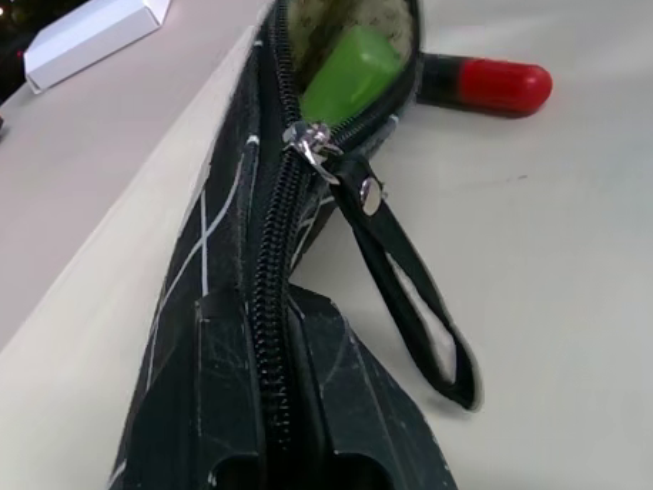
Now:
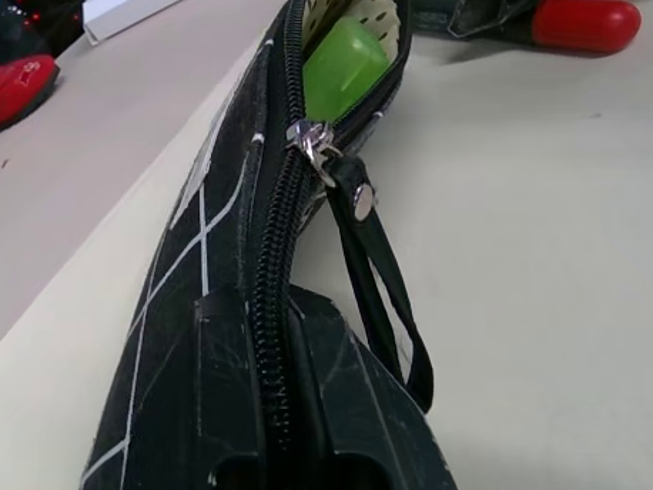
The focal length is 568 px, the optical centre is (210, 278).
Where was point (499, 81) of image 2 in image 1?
[429, 141]
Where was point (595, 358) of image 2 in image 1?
[534, 436]
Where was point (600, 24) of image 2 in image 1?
[518, 86]
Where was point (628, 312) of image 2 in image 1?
[561, 387]
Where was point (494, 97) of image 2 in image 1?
[425, 158]
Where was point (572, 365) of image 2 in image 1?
[513, 444]
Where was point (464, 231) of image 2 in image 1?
hidden
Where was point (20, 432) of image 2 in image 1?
out of view
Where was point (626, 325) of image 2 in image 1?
[560, 400]
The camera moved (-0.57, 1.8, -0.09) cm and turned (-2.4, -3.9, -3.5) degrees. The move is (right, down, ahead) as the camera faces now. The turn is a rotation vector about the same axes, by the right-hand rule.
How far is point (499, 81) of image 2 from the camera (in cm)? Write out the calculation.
Match in image 1: (429, 141)
Lens distortion: small
Corrected for the turn = (429, 141) rotated by (2.4, 3.9, 3.5) degrees = (486, 126)
Parallax in y = 126 - 81 = 45 px
Pixels from centre = 126 - 278 = -152 px
Depth = (focal length * move down - pixels from centre * move ahead) / parallax = (568 * 1.8 - (-152) * (-0.09)) / 45 = (1022.4 - 13.68) / 45 = 1008.72 / 45 = 22.4 cm
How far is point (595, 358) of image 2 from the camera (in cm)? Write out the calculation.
Match in image 1: (534, 436)
Lens distortion: too large to triangulate
Depth by eye ≈ 12.7 cm
